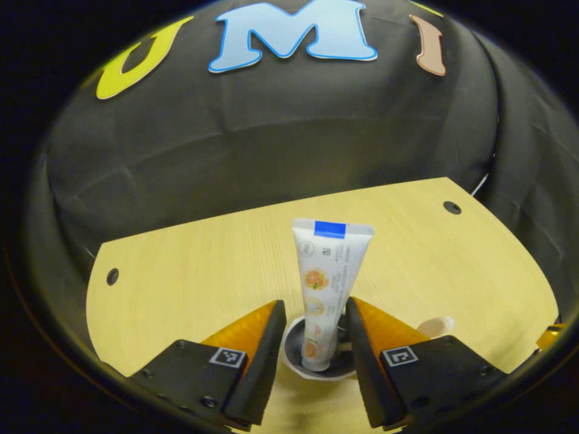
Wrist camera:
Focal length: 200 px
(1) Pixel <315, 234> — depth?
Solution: 9.1 centimeters.
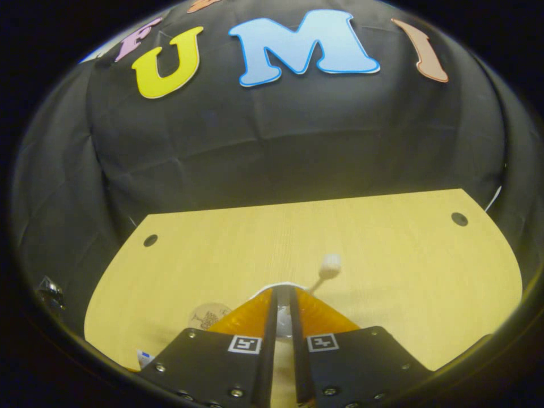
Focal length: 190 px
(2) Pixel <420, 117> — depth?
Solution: 30.8 centimeters.
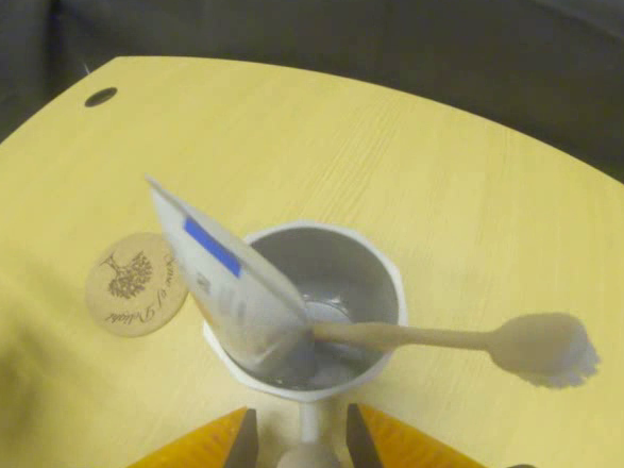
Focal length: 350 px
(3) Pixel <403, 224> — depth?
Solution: 26.6 centimeters.
